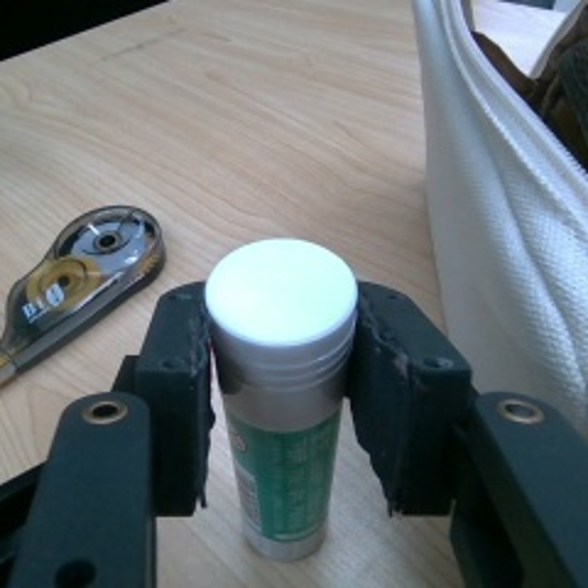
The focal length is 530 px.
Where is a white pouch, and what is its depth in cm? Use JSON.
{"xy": [567, 334], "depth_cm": 8.7}
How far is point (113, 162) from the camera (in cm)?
30.7
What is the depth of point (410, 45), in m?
0.388
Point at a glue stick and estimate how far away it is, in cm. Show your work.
Pixel: (282, 285)
Endpoints: (224, 399), (341, 399)
Size in pixels = 341 - 224 = 117 px
Actual size: about 2.0 cm
Distance from the camera = focal length * actual size / size in pixels = 530 * 2.0 / 117 = 9.1 cm
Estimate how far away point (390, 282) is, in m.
0.221
